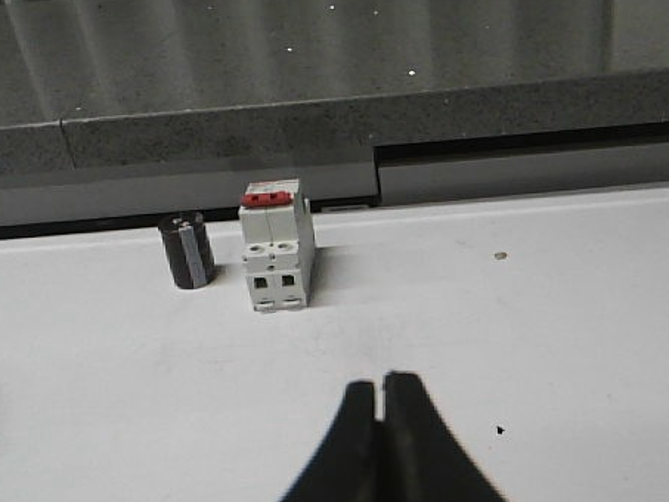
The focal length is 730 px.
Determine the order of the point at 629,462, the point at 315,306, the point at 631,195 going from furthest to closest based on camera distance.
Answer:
the point at 631,195
the point at 315,306
the point at 629,462

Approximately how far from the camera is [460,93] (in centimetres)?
51.9

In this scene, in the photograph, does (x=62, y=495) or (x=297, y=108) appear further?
(x=297, y=108)

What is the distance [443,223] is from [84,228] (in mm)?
296

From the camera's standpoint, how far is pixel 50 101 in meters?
0.598

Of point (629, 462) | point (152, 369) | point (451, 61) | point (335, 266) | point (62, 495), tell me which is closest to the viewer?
point (629, 462)

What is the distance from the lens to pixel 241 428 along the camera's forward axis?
15.05 inches

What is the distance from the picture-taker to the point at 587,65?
53.1cm

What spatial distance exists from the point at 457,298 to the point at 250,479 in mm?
176

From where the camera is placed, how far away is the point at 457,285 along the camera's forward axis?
1.545 feet

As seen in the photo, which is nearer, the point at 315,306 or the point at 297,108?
the point at 315,306

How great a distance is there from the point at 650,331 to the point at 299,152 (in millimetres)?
292

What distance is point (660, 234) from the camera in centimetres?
49.3

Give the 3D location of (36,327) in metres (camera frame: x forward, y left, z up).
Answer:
(0.495, 0.195, -0.050)

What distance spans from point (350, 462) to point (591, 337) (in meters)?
0.351

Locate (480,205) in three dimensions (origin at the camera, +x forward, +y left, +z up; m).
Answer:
(0.562, -0.114, 0.035)

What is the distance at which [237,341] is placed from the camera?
0.449 meters

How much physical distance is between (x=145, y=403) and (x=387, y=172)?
0.870ft

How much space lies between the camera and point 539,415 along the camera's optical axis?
359mm

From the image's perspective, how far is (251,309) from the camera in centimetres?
47.9

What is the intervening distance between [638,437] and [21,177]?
48.8cm

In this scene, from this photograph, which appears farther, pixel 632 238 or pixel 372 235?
pixel 372 235

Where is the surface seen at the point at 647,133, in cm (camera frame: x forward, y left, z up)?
(55.8, -24.6, 9.2)
